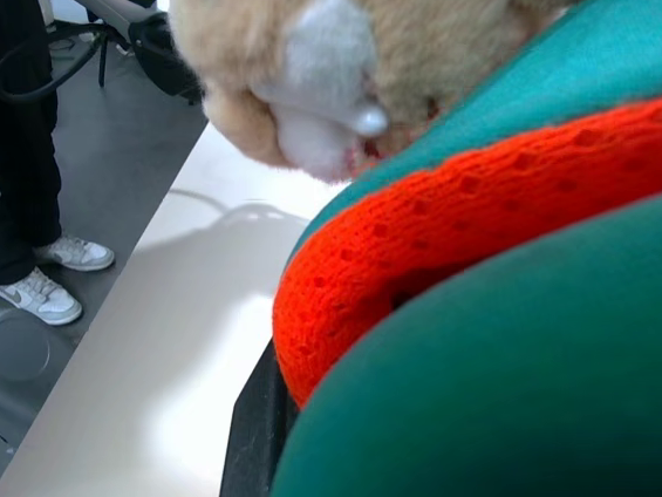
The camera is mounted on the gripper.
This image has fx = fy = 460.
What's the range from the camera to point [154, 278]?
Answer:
Depth: 30.6 cm.
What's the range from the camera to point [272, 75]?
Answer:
Depth: 7.7 cm.
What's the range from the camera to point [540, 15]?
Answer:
Depth: 7.0 cm.
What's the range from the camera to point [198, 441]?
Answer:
Depth: 22.7 cm.
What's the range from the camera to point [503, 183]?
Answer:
Depth: 5.0 cm.
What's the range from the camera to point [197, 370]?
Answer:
Depth: 25.8 cm.
